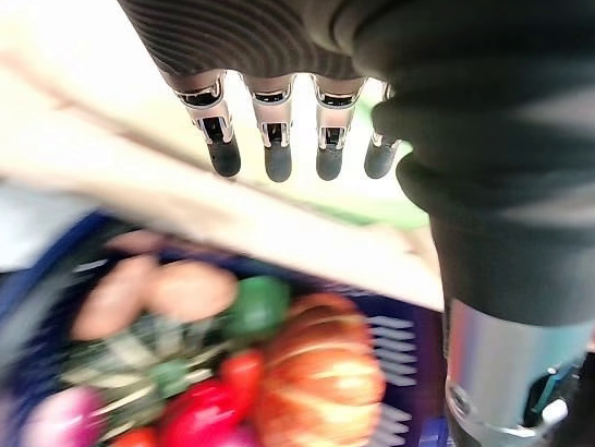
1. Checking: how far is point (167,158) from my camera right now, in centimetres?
19.1 cm
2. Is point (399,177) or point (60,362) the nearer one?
point (399,177)
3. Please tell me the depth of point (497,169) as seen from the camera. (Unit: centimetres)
4.7 cm
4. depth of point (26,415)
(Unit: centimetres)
28.5 cm
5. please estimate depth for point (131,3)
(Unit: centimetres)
7.1 cm
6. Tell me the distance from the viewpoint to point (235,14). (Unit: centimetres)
7.0 cm
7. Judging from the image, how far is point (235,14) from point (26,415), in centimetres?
37.0 cm
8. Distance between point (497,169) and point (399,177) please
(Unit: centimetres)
2.1 cm
